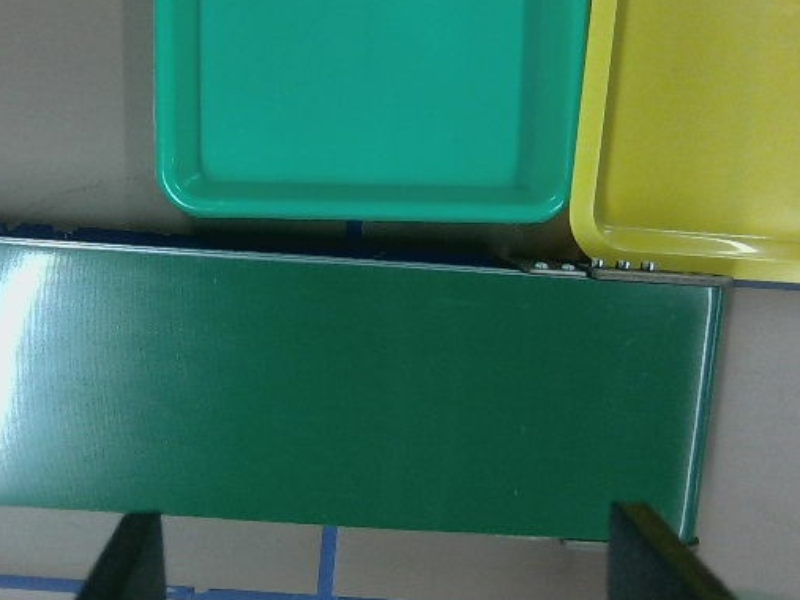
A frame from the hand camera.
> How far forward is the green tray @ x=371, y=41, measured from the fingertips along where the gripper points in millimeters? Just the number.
310
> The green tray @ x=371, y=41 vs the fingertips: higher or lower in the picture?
higher
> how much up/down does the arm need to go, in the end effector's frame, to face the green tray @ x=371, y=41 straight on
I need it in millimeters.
158 up
